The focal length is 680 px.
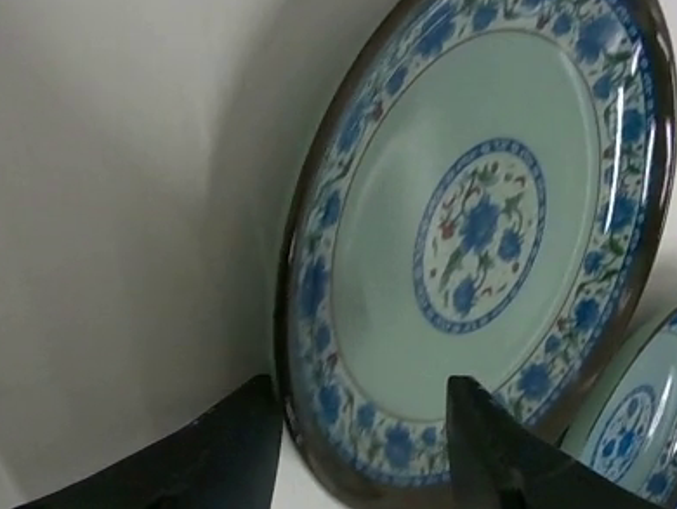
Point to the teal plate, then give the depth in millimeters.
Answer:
(481, 218), 180 millimeters

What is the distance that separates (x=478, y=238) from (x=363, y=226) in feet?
0.135

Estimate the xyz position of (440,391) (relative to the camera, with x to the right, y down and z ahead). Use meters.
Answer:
(0.029, 0.039, 0.190)

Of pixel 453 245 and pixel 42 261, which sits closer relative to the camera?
pixel 42 261

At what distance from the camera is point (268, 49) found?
130mm

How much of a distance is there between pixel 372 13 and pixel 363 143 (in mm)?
26

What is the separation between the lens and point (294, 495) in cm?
16.8

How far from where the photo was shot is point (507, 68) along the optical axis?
167 millimetres

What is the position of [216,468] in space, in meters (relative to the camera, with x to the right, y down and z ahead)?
(-0.017, 0.029, 0.092)

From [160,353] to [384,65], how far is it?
72mm

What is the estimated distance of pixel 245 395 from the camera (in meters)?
0.125

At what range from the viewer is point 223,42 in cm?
12.4

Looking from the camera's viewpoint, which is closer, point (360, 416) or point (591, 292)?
point (360, 416)

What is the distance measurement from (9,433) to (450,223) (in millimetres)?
108

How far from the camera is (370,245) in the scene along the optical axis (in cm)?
15.9

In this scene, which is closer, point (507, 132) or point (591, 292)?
point (507, 132)

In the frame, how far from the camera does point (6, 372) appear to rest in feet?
0.379

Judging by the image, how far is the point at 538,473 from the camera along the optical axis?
0.280 ft
